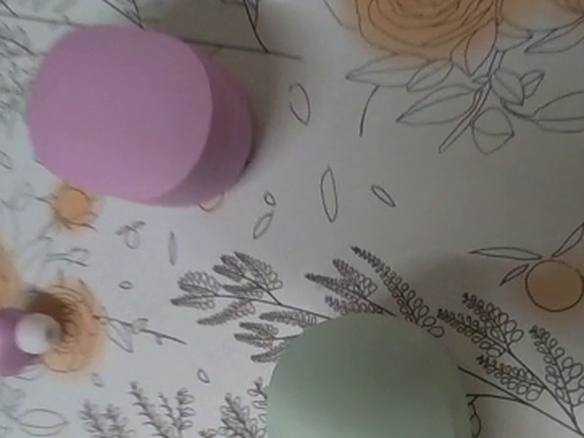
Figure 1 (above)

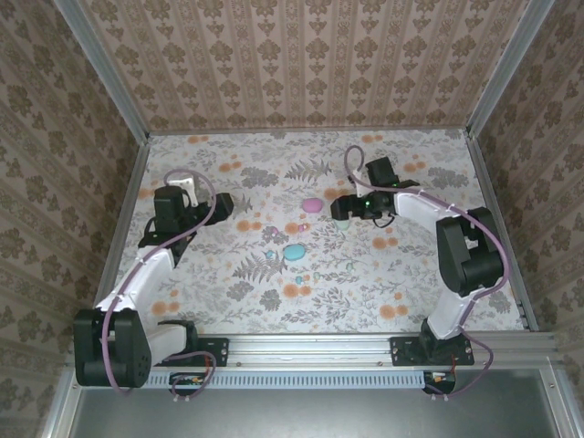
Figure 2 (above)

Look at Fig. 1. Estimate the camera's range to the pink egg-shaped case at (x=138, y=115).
148mm

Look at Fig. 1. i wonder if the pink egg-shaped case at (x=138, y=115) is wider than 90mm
nope

